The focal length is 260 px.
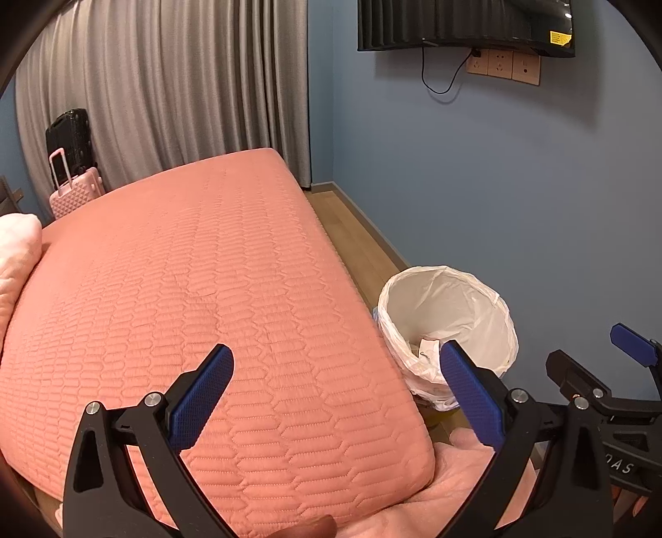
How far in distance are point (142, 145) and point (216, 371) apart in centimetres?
184.8

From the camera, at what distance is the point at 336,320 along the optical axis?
0.398 m

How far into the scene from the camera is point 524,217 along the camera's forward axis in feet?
1.743

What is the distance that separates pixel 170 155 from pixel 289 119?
33.49 inches

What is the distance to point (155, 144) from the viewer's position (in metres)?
1.216

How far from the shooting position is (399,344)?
33.5 centimetres

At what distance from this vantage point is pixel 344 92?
1.277 m

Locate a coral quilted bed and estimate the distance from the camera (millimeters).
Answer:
[199, 290], 440 millimeters

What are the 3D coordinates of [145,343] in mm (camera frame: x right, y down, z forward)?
(-334, 128, 344)

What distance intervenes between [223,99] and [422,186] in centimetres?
133.2

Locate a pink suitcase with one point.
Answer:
(74, 193)

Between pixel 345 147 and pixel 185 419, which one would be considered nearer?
pixel 185 419

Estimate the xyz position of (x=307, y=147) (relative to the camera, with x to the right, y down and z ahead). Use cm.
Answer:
(-19.4, -88.2, 167.3)

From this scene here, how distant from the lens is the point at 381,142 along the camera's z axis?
111.1cm

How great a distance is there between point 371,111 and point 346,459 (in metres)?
1.344

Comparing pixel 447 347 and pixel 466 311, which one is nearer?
pixel 447 347

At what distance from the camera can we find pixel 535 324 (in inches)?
21.80

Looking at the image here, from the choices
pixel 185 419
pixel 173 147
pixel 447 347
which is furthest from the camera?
pixel 173 147

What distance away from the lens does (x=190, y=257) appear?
1.684ft
